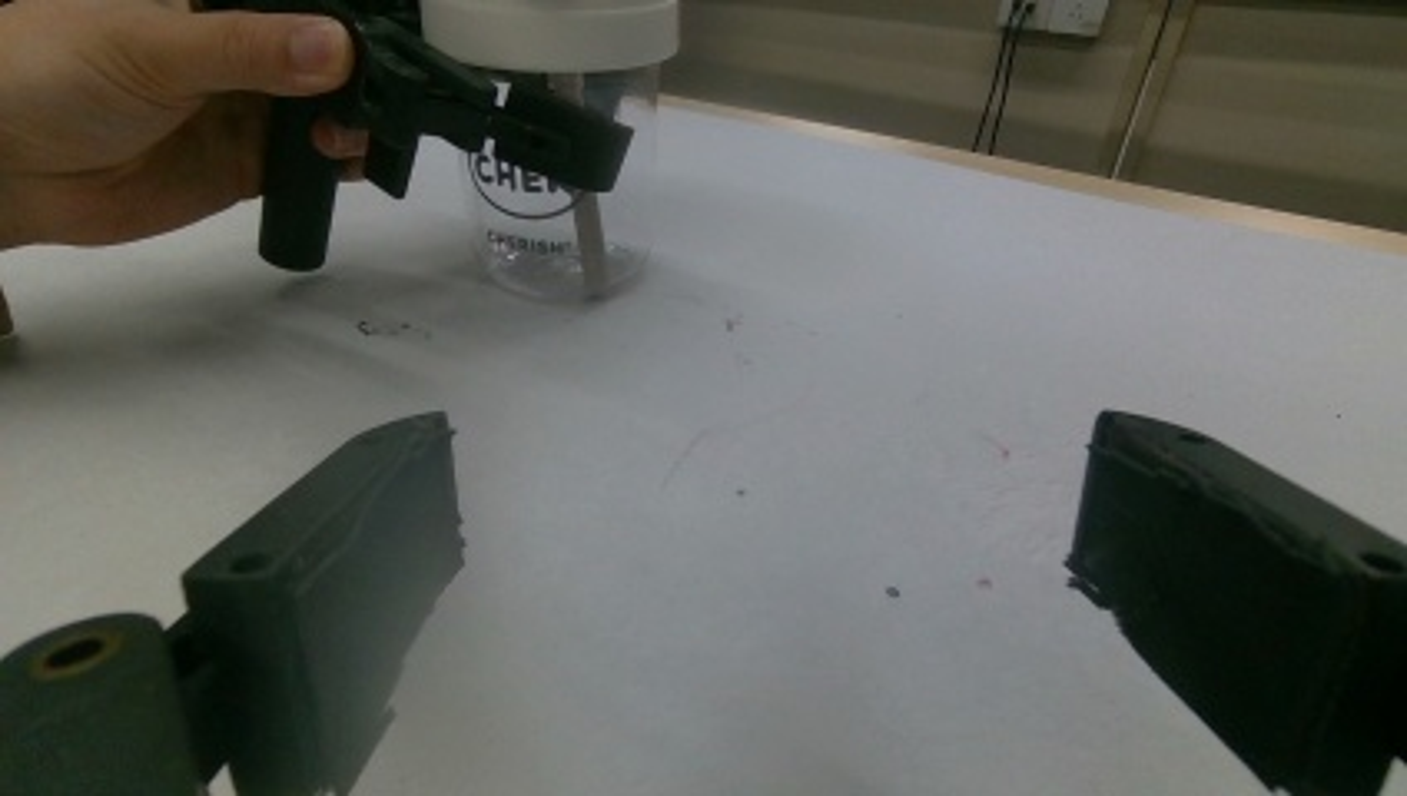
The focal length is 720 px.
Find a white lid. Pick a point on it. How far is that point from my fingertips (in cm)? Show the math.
Where the fingertips would meet: pixel (759, 439), depth ≈ 11.2 cm
White lid: pixel (506, 34), depth ≈ 20.7 cm
Forward = object depth - fingertip depth = 20.7 - 11.2 = 9.5 cm
Right of the fingertips ≈ -6.5 cm
Down from the fingertips ≈ -11.1 cm
Straight-line distance = √(forward² + right² + down²) = √(9.5² + (-6.5)² + (-11.1)²) = 16.0 cm
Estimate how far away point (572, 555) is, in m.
0.173
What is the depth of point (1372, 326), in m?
0.272
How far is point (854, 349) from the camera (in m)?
0.250
